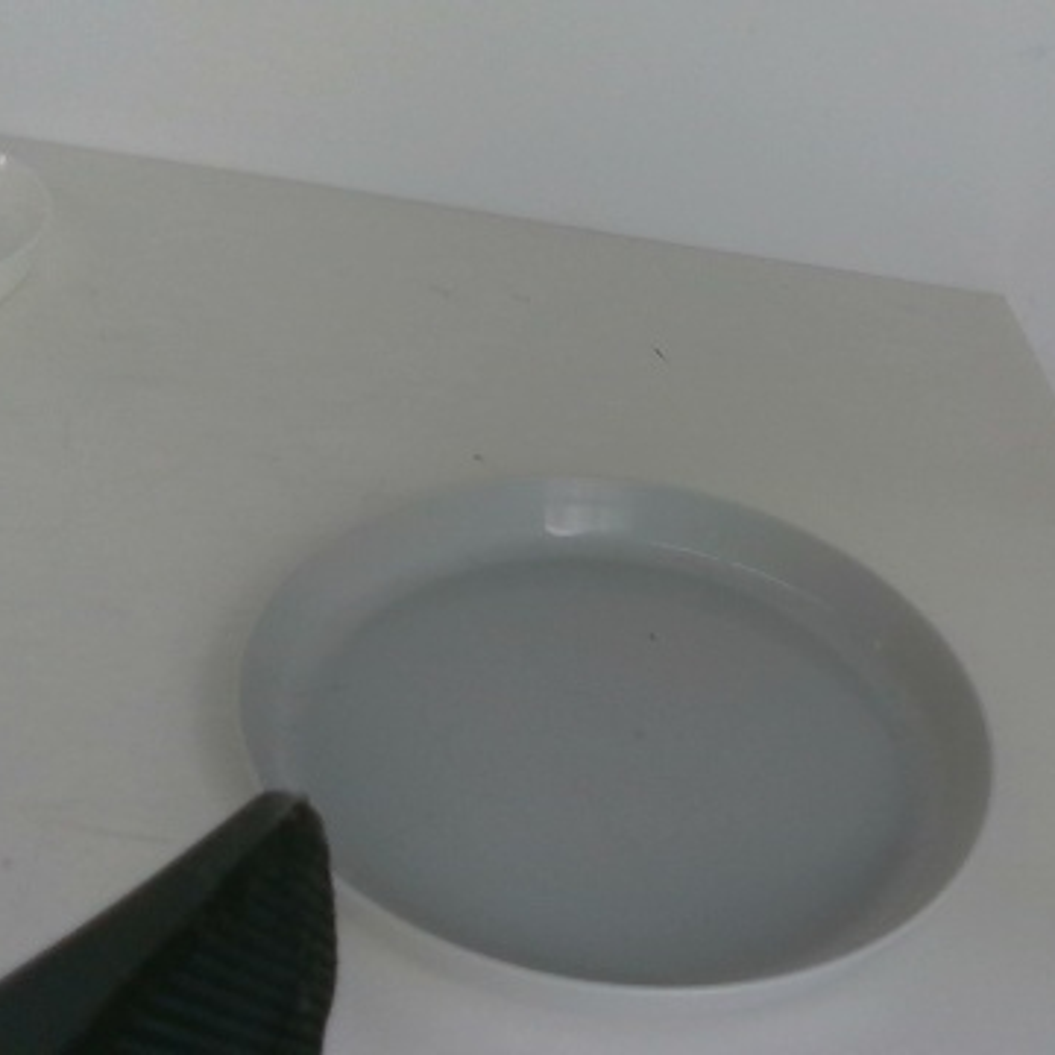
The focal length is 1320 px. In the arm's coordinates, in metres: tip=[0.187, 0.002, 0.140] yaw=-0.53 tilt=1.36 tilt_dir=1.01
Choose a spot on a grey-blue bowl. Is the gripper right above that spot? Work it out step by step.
Grey-blue bowl: pixel (622, 728)
Where the gripper would land: below the image
Error right in the image ≈ 0.002 m
Error up in the image ≈ 0.177 m
Image right, in the arm's axes = (cos(yaw), sin(yaw)) = (cos(-0.53), sin(-0.53)) = (0.863, -0.506)
Image up, in the arm's axes = (-sin(yaw), cos(yaw)) = (0.506, 0.863)
Move = error right * image right + error up * image up = 0.002 * (0.863, -0.506) + 0.177 * (0.506, 0.863) = (0.091, 0.152) m
Goal = tip + move = (0.187, 0.002) + (0.091, 0.152) = (0.278, 0.154) m
Length of the move = sqrt(0.091^2 + 0.152^2) = 0.177 m
Lined up (within 0.02 m)? 0.177 >= 0.02, so no
